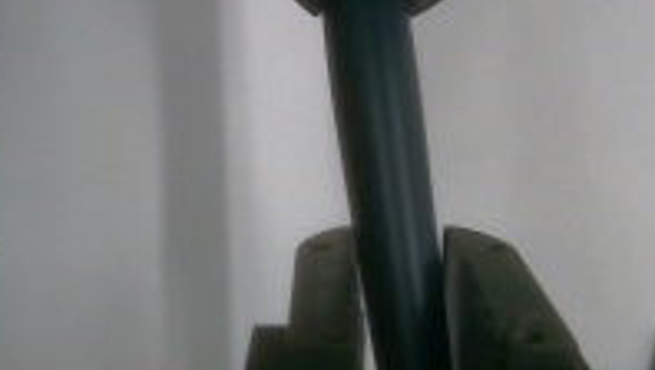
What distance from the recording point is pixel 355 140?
0.089m

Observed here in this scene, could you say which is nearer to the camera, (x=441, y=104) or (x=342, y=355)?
(x=342, y=355)

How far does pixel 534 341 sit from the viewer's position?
73 millimetres

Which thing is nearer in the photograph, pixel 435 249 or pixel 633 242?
pixel 435 249

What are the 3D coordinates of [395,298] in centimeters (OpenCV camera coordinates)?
(0.8, 1.4, 8.7)

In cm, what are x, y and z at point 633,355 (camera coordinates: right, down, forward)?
(7.4, 4.1, 17.1)

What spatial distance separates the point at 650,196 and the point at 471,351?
0.128 m

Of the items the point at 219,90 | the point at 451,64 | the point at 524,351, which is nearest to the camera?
the point at 524,351

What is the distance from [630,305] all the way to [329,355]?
0.415ft

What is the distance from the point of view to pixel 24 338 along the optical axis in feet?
0.428

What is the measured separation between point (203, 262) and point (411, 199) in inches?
2.70

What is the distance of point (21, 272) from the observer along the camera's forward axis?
0.439ft

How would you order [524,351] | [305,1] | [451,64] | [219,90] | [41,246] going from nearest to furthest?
[524,351], [305,1], [41,246], [219,90], [451,64]

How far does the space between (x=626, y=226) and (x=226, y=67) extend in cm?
10.7

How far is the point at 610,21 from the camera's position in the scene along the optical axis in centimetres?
20.2

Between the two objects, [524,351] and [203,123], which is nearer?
[524,351]

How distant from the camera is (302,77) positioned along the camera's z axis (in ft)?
0.541

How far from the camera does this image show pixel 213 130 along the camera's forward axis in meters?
0.154

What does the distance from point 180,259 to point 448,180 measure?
65 mm

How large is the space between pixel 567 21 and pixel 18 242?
148mm

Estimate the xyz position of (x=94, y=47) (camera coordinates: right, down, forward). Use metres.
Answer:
(-0.048, -0.028, 0.152)

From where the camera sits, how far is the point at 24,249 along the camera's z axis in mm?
135

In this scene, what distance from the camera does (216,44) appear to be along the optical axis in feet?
0.527
